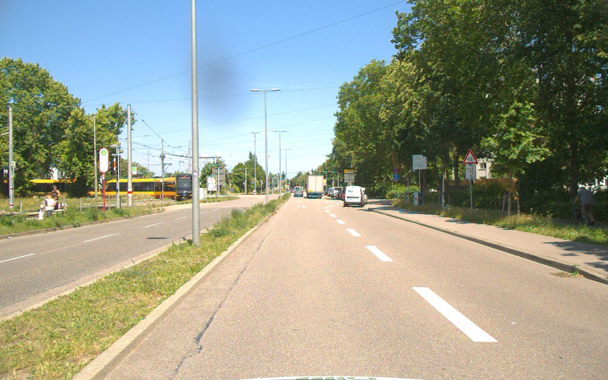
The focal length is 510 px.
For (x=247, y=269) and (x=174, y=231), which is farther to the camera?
(x=174, y=231)

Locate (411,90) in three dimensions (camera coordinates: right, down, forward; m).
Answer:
(9.17, -8.30, 45.90)

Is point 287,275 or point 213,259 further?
point 213,259

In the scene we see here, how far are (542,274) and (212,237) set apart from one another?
28.3ft

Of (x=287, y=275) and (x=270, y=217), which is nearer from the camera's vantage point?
(x=287, y=275)

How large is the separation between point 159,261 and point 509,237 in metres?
10.7

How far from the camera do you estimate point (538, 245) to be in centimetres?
1345

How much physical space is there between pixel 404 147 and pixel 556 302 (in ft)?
112

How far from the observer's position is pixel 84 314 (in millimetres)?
5874

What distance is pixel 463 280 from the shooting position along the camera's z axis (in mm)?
8948

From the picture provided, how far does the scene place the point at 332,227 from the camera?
20554 millimetres

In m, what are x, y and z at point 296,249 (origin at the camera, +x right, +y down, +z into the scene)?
(-0.31, 1.54, 13.21)

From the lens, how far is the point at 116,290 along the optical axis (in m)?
7.29

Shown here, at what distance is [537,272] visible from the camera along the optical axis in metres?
10.1

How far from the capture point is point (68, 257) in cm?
1242

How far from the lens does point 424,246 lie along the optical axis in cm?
1426

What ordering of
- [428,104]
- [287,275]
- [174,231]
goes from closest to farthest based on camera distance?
1. [287,275]
2. [174,231]
3. [428,104]

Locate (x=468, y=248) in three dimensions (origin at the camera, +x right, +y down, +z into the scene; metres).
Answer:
(4.34, 1.60, 13.88)

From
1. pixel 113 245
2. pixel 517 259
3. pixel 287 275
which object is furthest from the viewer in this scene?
pixel 113 245

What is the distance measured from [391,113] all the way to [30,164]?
4854 centimetres

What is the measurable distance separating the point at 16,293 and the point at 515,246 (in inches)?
447

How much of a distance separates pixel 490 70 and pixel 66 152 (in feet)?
189

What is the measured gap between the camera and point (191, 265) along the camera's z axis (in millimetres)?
9578
